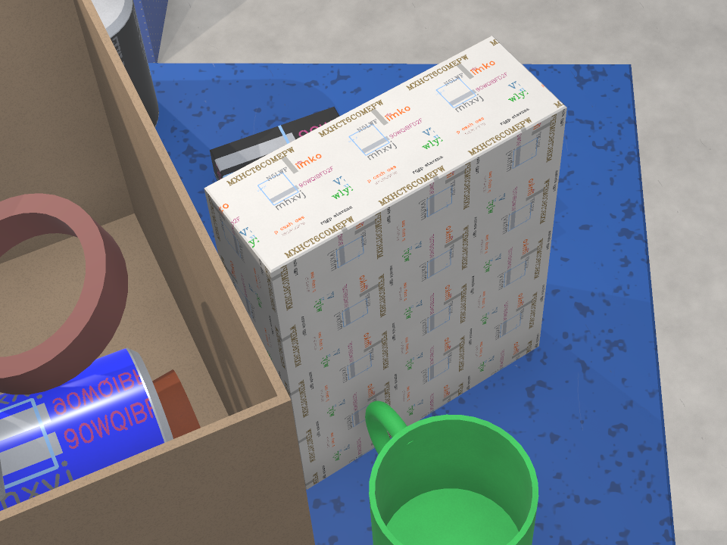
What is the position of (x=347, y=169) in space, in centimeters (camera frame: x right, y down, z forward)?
(-0.7, -4.8, 64.0)

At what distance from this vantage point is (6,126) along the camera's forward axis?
2.603 ft

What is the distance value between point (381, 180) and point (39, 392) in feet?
0.642

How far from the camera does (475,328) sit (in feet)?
2.507

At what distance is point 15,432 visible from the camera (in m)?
0.656

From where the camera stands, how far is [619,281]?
2.809 feet

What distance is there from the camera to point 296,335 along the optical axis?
2.160 ft

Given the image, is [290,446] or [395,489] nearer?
[290,446]

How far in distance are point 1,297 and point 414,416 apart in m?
0.271

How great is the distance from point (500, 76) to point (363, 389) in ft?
0.600

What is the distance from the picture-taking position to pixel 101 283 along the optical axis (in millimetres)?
656

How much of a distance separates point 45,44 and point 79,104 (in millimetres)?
54

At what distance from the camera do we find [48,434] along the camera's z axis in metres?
0.657

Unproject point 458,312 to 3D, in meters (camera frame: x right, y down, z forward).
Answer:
(0.051, 0.021, 0.739)

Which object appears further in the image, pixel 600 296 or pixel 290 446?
pixel 600 296

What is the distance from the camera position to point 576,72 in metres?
0.958

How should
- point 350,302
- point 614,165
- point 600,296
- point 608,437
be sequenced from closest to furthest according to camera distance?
point 350,302, point 608,437, point 600,296, point 614,165
